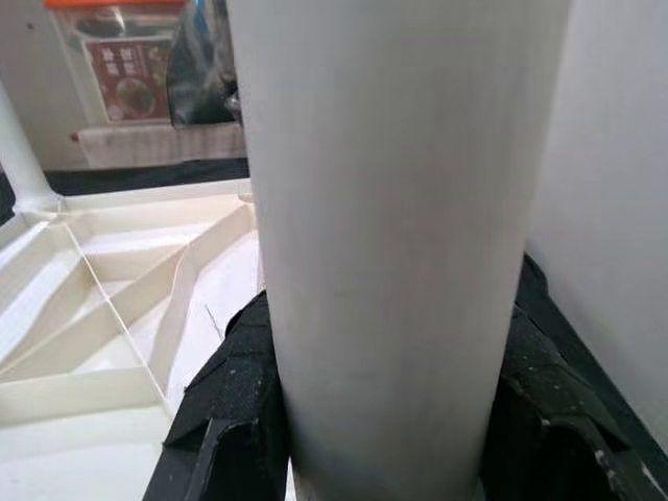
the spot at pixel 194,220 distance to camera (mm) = 463
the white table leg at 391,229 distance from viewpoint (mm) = 50
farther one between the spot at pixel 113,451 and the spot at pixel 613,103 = spot at pixel 613,103
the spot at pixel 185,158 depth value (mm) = 895
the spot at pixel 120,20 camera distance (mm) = 816
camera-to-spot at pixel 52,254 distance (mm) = 426
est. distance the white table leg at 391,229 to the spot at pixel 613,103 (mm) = 315
